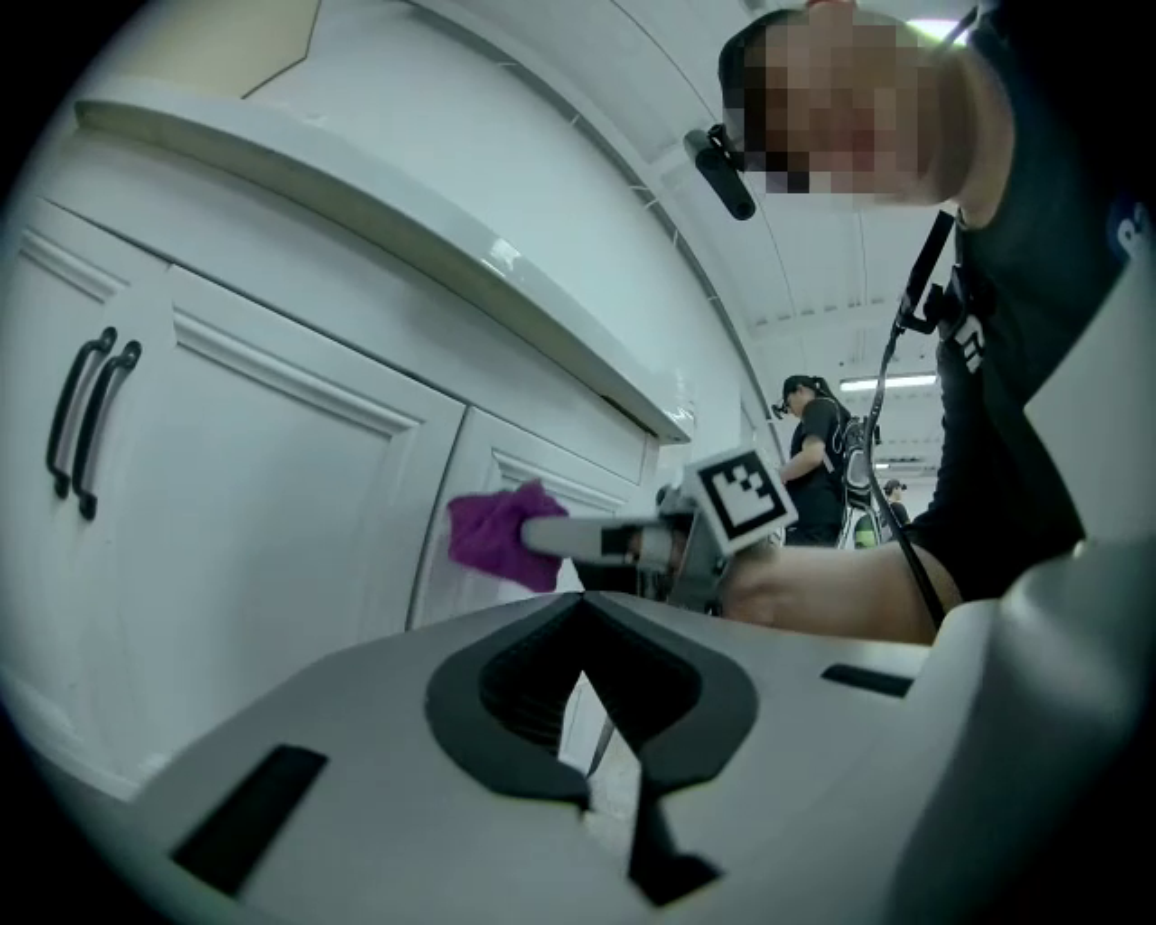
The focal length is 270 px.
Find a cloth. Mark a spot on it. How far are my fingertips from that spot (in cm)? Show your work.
Where the fingertips would meet: pixel (597, 586), depth ≈ 11.0 cm
Cloth: pixel (483, 521), depth ≈ 18.5 cm
Ahead = object depth - fingertip depth = 18.5 - 11.0 = 7.5 cm
Right of the fingertips ≈ -7.6 cm
Down from the fingertips ≈ -1.1 cm
Total distance = √(ahead² + right² + down²) = √(7.5² + (-7.6)² + (-1.1)²) = 10.7 cm
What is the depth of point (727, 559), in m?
0.15
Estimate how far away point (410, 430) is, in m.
0.20
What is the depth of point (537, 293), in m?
0.23
